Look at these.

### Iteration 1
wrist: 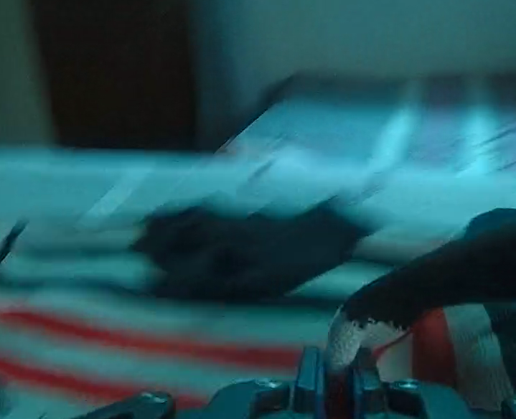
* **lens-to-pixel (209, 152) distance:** 1922 millimeters

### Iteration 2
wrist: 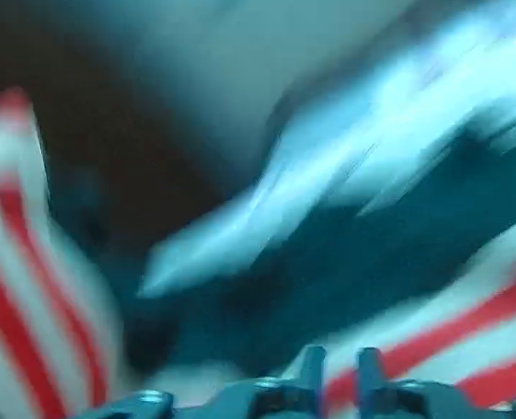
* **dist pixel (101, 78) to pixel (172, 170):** 471 millimeters
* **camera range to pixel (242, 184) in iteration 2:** 1953 millimeters
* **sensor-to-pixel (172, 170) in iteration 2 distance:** 2137 millimeters
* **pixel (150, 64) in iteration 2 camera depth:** 1789 millimeters
